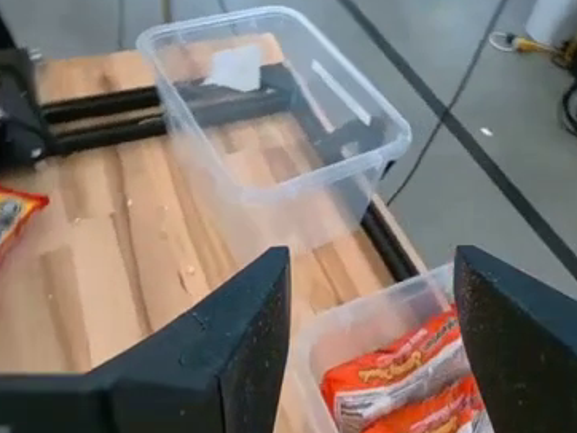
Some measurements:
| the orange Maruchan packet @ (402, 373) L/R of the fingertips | Right |
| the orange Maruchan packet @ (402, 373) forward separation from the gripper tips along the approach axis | 0.202 meters |
